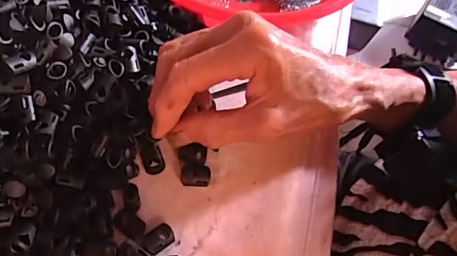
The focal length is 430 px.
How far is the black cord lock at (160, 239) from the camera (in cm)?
26.9
